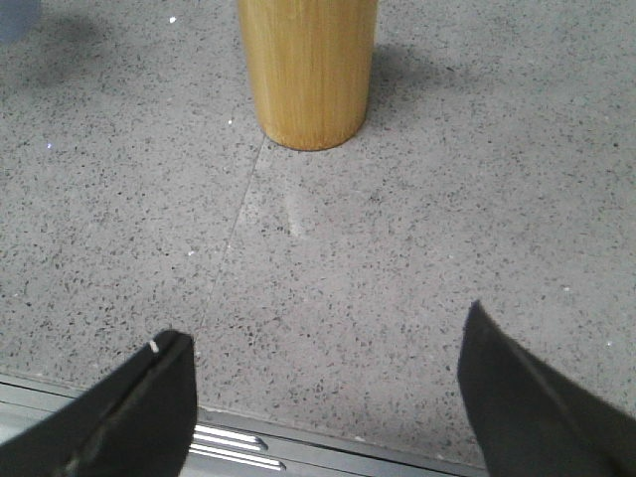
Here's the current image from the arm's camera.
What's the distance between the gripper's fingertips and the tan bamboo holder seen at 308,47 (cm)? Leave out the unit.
19.7

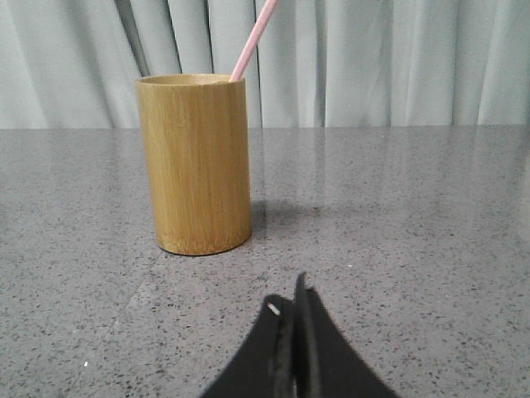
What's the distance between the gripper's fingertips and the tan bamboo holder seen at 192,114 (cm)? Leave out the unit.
22.2

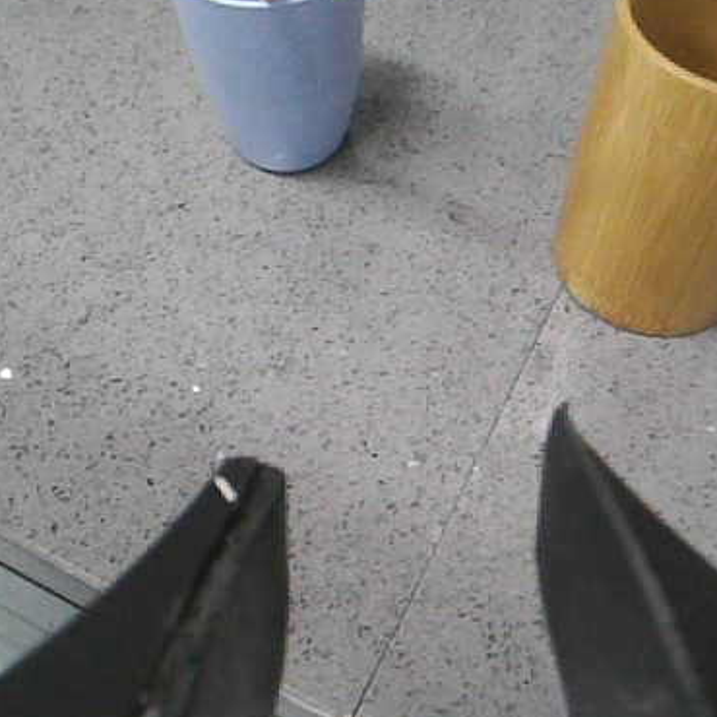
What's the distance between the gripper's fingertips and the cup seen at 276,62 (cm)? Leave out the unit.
27.0

